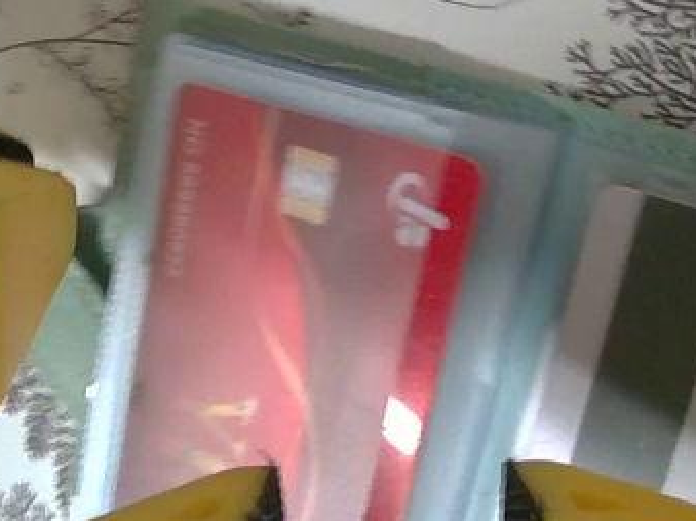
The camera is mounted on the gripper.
**If I flick the card holder at (x=547, y=154) sideways toward whichever left-or-right border of the image is closest, does it go left or right?**
right

**For the card holder at (x=547, y=154) to come late in a sideways sweep across the picture, which side should the sweep start on, left or right?**
left

